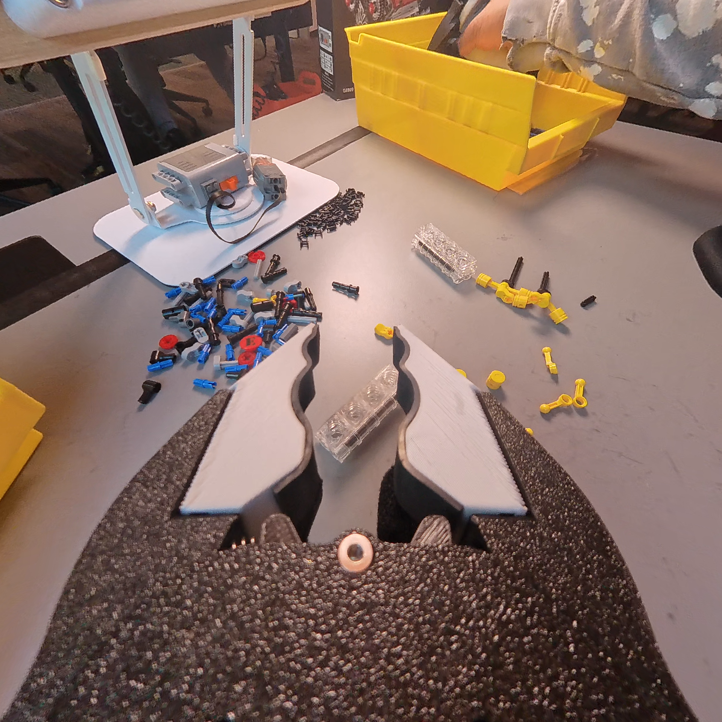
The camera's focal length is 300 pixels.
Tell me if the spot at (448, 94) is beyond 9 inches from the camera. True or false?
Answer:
True
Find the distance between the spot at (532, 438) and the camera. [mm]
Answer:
Approximately 79 millimeters
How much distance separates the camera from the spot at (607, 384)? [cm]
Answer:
Approximately 21.1 centimeters
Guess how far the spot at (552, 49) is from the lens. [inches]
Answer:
Approximately 12.9 inches
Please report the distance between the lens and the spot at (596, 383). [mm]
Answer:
Approximately 211 millimeters
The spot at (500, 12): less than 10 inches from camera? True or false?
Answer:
False
